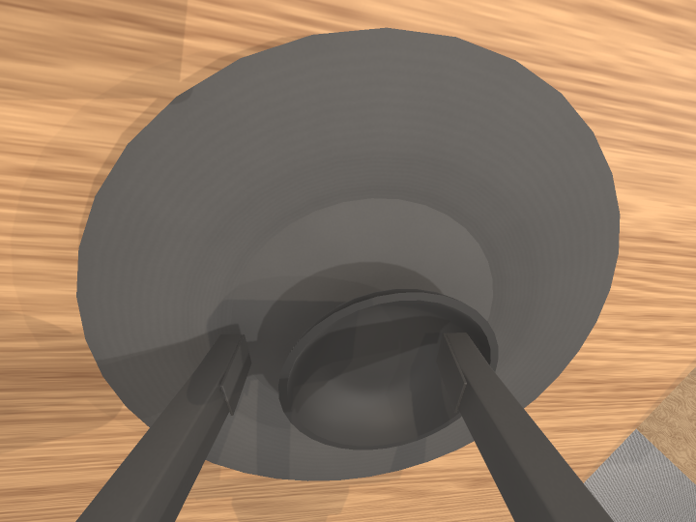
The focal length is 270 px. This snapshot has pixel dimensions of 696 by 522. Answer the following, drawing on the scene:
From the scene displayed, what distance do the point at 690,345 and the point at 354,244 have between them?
217 mm

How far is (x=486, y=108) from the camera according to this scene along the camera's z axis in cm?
7.5

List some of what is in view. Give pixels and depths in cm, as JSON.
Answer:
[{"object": "bowl", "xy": [378, 369], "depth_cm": 12.4}, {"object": "plate", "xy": [341, 217], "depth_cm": 9.4}]

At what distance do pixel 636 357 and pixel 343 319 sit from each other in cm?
18.1

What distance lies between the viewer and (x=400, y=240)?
100mm

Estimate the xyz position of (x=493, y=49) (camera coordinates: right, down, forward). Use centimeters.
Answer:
(4.3, -6.2, 8.0)

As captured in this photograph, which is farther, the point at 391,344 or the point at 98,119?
the point at 391,344

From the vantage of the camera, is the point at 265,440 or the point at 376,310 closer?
the point at 376,310

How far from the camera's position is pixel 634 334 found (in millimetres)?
151

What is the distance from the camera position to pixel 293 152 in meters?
0.08

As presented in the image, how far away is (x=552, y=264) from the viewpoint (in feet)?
0.35

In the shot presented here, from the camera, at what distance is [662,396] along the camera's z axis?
185 millimetres

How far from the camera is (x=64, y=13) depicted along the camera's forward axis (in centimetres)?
6.5

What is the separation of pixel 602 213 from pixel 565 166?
2.5 centimetres

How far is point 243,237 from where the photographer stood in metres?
0.09

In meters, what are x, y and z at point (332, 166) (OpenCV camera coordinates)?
(-0.005, -0.028, 0.080)

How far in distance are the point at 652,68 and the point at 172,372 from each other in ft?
0.64

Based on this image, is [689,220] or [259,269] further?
[689,220]
